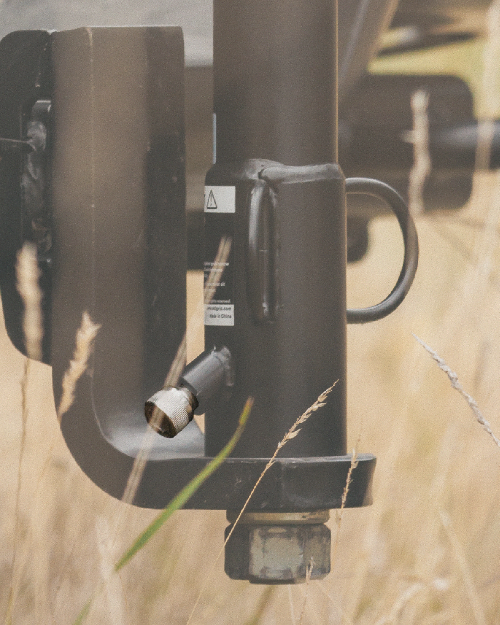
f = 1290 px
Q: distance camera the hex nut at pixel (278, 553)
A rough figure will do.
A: Its depth is about 24 inches.
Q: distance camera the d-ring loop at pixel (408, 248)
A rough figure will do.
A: Its depth is about 26 inches.
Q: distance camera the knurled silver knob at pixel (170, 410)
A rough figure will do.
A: Its depth is about 23 inches.
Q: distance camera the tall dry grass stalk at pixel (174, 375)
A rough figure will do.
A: Its depth is about 26 inches.
